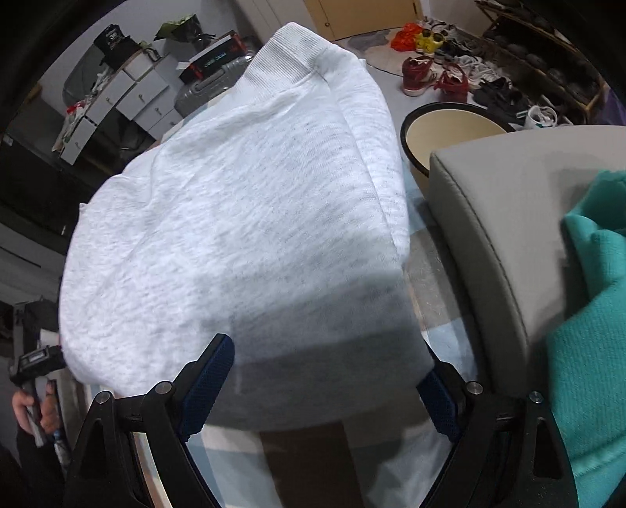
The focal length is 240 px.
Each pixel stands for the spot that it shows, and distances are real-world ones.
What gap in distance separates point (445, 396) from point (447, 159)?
0.110 m

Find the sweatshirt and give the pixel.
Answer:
(243, 219)

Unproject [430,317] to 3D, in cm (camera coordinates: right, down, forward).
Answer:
(6.6, 2.8, 13.4)

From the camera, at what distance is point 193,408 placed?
6.4cm

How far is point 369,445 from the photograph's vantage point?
0.371ft

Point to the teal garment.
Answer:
[591, 321]

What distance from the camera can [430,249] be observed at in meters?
0.146

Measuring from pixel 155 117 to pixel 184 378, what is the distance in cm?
157.0

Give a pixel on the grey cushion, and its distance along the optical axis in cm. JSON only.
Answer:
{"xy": [489, 219], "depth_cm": 8.8}

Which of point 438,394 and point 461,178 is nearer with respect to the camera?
point 438,394

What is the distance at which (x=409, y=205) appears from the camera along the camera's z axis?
16.0 cm

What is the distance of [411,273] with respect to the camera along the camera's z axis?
0.146m

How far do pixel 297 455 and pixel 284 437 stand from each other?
0.050ft

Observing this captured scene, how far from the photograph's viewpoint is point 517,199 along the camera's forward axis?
8.4 cm

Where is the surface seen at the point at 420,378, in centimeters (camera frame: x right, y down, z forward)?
(4.1, 4.4, 8.6)

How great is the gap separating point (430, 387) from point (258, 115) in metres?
0.224

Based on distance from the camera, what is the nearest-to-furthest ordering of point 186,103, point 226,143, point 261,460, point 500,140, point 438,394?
point 438,394 → point 500,140 → point 261,460 → point 226,143 → point 186,103

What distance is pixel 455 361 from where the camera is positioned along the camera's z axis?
12.0 centimetres

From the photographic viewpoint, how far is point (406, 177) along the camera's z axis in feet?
0.546

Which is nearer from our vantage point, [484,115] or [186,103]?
[484,115]
